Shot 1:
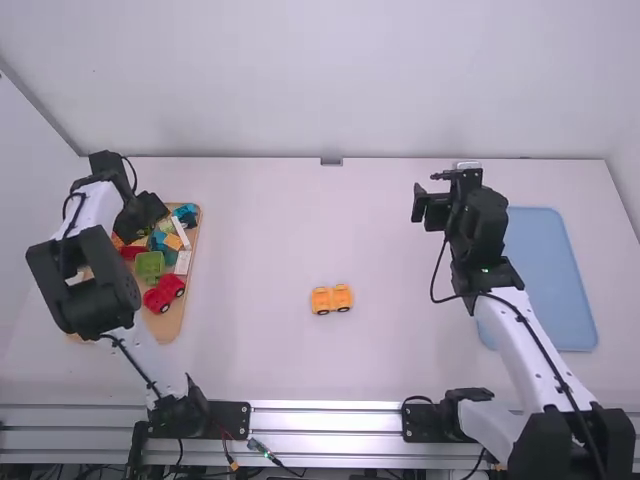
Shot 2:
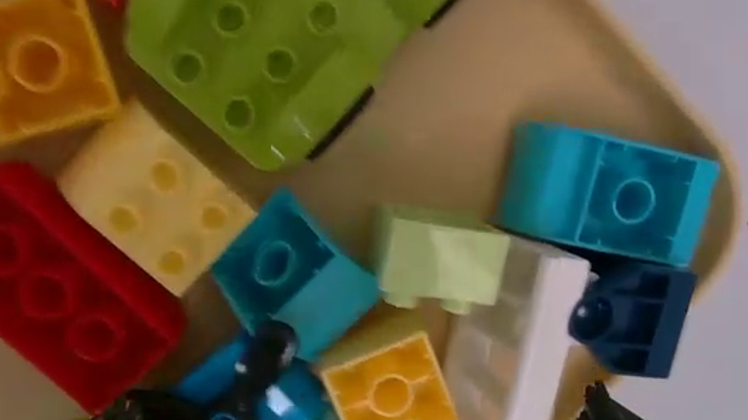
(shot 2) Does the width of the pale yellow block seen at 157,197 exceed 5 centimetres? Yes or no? No.
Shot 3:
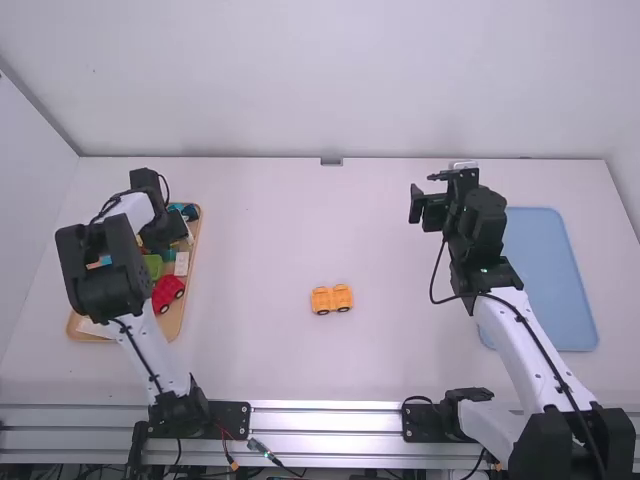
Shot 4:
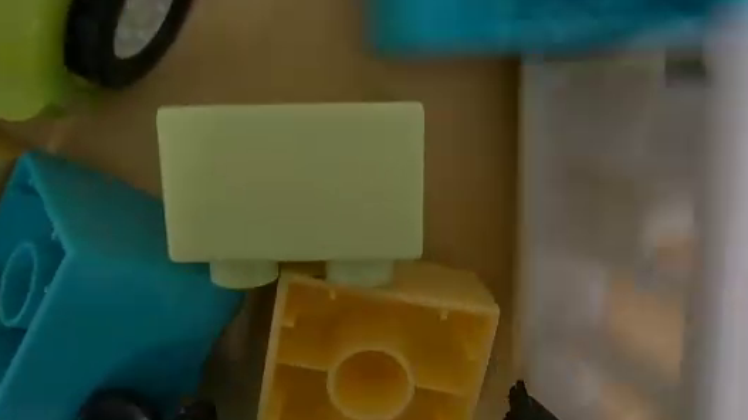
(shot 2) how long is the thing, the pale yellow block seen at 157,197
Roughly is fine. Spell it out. Four centimetres.
